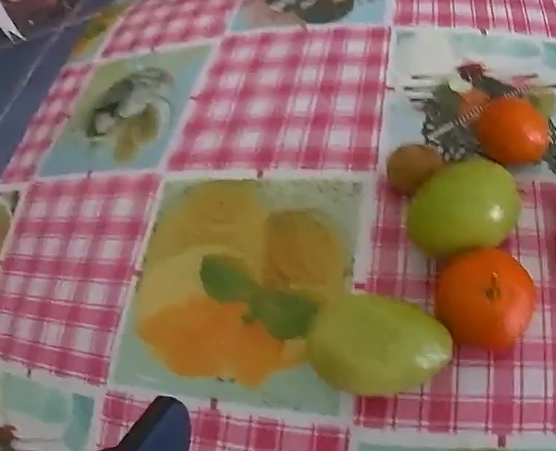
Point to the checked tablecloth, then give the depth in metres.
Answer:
(292, 105), 0.262 metres

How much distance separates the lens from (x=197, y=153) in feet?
0.859

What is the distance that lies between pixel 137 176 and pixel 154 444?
0.204 metres

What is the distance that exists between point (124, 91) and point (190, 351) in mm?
211

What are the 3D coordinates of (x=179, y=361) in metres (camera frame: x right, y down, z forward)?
(-0.048, 0.062, 0.201)

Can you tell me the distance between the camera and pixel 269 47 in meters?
0.296

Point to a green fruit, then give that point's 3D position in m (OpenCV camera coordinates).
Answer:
(380,345), at (0.035, 0.041, 0.149)

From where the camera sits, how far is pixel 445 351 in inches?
5.89

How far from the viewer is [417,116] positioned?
23.6 centimetres

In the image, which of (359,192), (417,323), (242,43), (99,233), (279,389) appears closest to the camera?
(417,323)

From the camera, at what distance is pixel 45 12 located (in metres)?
0.457

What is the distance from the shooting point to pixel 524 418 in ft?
0.483

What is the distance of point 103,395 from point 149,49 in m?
0.261

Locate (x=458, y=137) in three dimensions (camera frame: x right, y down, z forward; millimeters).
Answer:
(94, -49, 222)

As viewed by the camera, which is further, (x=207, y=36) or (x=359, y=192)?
(x=207, y=36)

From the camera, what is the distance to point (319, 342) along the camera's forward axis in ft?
0.518

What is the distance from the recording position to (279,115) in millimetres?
261

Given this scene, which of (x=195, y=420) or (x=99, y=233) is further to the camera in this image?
(x=99, y=233)

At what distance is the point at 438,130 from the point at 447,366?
12.6 cm
